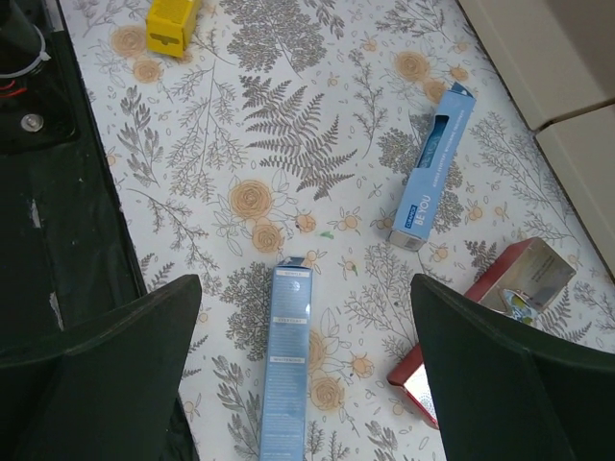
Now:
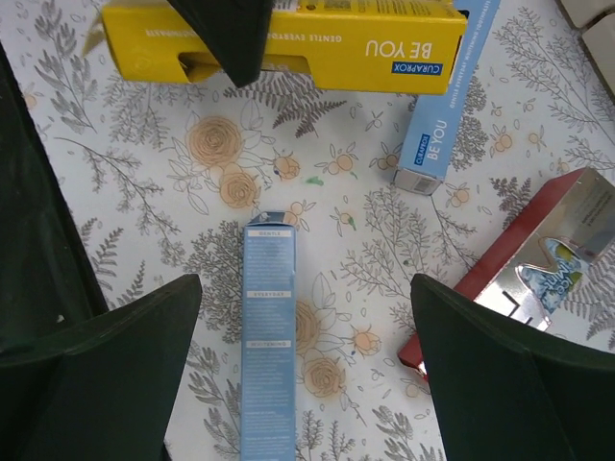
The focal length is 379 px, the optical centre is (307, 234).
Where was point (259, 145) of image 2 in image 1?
[285, 204]
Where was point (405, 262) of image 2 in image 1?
[396, 303]
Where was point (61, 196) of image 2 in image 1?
[128, 234]
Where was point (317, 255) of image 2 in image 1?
[326, 294]
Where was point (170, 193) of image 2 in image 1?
[213, 237]
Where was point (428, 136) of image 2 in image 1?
[415, 207]
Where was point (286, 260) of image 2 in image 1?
[304, 295]
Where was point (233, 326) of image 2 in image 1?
[256, 346]
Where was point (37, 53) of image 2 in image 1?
[120, 124]
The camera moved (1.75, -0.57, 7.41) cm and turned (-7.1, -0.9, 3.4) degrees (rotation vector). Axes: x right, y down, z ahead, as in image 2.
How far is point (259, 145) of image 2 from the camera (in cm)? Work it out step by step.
In image 1: (285, 204)
Lens distortion: small
Corrected for the turn = (285, 204) rotated by (7.1, 0.9, -3.4) degrees = (287, 157)
Disparity in x = 287 - 259 = 28 px
Pixels from centre = 287 - 307 = -20 px
Depth = (focal length × move right - pixels from centre × move ahead) / disparity = (379 × 1.75 - (-20) × 7.41) / 28 = (663.25 - (-148.2)) / 28 = 811.45 / 28 = 29.0 cm
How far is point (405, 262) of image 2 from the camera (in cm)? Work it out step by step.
In image 1: (396, 303)
Lens distortion: small
Corrected for the turn = (396, 303) rotated by (7.1, 0.9, -3.4) degrees = (404, 250)
Disparity in y = 250 - 262 = -12 px
Pixels from centre = 250 - 234 = 16 px
Depth = (focal length × move down - pixels from centre × move ahead) / disparity = (379 × (-0.57) - 16 × 7.41) / (-12) = (-216.03 - 118.56) / (-12) = -334.59 / (-12) = 27.9 cm
